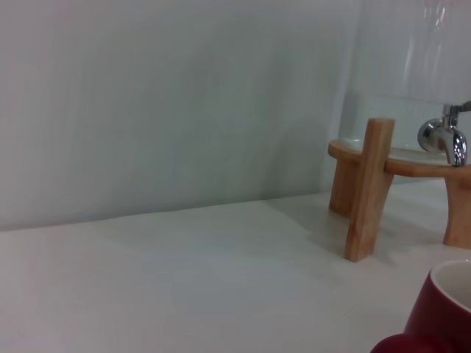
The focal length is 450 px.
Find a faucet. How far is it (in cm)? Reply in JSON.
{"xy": [445, 136], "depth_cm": 39.6}
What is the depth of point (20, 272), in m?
0.349
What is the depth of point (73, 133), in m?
0.442
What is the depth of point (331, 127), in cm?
65.2
